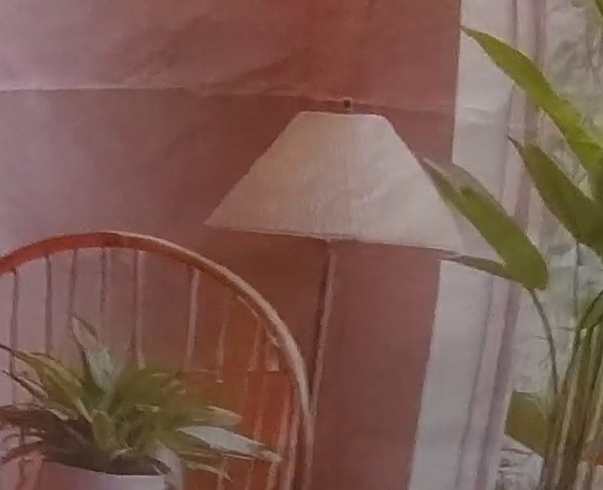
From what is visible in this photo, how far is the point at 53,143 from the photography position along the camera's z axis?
0.666 meters

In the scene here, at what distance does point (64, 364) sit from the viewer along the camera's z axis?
0.691 metres

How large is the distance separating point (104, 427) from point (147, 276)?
0.557ft

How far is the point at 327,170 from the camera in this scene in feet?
2.183

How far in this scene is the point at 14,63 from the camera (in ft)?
2.157

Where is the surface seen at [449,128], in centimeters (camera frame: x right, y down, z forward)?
(14.1, -11.6, 66.0)

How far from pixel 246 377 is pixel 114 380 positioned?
13.8cm

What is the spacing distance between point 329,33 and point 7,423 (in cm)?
52.8

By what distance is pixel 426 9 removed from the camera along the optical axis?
2.124 ft

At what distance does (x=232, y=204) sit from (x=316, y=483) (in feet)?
0.998

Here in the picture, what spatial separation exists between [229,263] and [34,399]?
259 mm

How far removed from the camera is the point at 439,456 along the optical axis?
0.703m

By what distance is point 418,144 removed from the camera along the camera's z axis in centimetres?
66.2

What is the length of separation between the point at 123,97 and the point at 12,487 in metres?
0.446

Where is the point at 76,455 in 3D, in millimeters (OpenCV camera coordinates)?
(-244, 220, 701)

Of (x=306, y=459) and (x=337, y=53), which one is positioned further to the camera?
(x=306, y=459)

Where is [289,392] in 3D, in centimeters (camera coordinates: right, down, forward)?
(-1.2, 14.8, 69.4)

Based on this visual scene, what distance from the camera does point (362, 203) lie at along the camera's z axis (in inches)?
26.33

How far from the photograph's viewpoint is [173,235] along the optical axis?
67.5 cm
